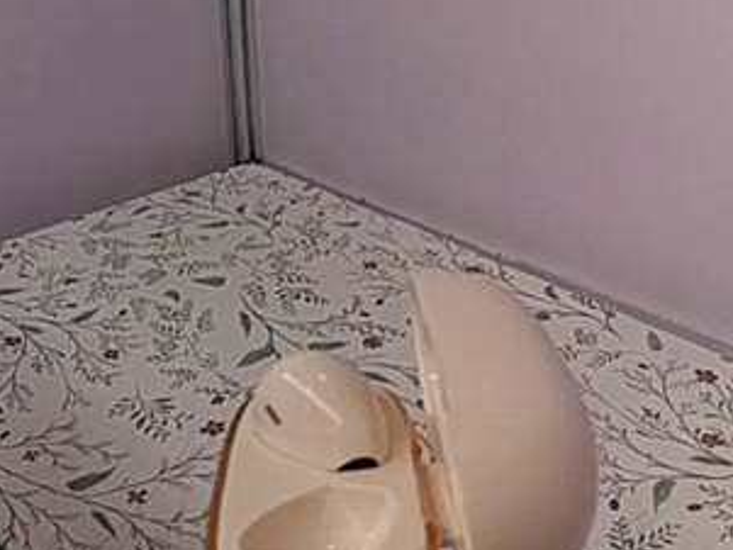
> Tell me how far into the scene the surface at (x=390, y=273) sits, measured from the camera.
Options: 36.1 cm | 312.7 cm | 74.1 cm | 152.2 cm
74.1 cm
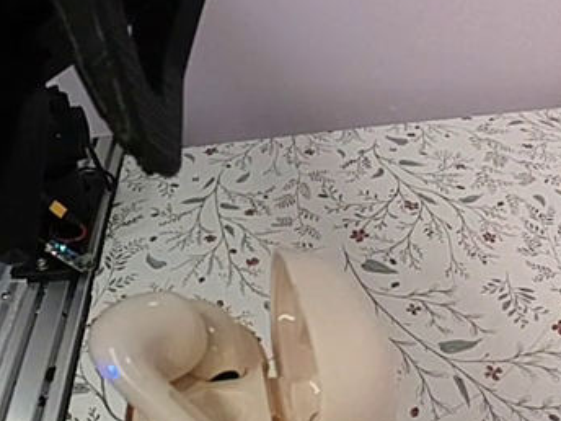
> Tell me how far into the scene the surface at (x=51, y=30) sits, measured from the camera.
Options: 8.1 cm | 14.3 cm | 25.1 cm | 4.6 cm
14.3 cm
